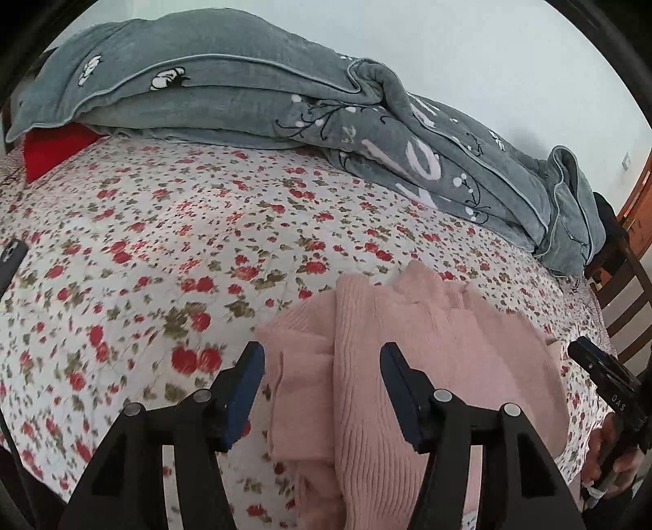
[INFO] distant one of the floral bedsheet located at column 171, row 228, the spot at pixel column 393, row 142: The spot at pixel column 393, row 142.
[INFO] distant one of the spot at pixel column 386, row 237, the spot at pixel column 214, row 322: The spot at pixel column 386, row 237.
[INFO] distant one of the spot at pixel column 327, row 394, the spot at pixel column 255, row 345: The spot at pixel column 327, row 394.
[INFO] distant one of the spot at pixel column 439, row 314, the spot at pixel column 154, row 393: The spot at pixel column 439, row 314.
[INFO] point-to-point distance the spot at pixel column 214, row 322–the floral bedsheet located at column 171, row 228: 13.9 cm.
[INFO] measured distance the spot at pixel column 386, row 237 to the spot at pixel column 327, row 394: 26.7 cm.
